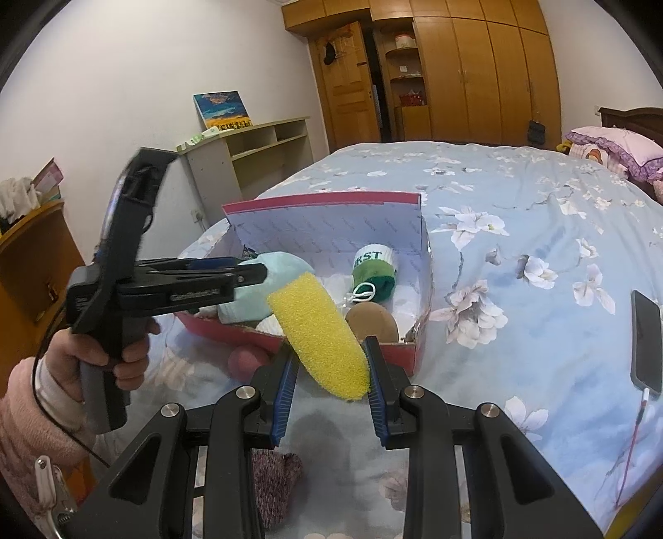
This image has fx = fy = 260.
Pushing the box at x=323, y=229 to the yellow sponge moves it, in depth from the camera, closer
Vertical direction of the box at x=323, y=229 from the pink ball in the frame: up
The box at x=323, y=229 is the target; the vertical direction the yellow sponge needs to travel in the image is up.
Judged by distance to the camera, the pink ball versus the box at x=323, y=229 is closer.
